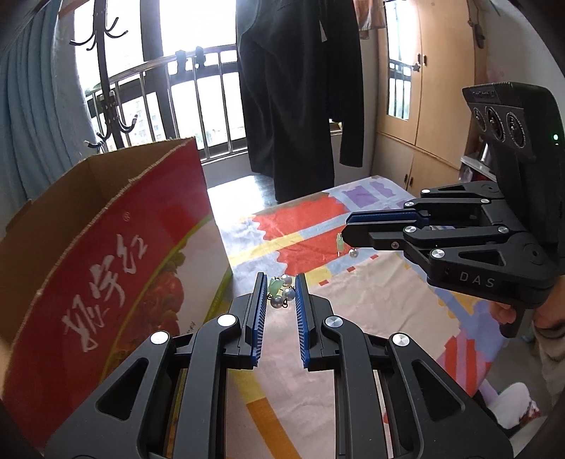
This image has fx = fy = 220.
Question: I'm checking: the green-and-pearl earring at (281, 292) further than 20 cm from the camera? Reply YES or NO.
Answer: NO

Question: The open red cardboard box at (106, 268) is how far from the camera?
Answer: The open red cardboard box at (106, 268) sits about 10.3 cm away.

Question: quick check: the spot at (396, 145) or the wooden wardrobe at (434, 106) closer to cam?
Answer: The closer one is the wooden wardrobe at (434, 106).

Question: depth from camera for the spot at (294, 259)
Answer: Looks like 34.4 cm.

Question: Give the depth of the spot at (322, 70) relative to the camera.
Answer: It's 51.5 cm away.

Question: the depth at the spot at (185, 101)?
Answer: Maybe 84.6 cm.

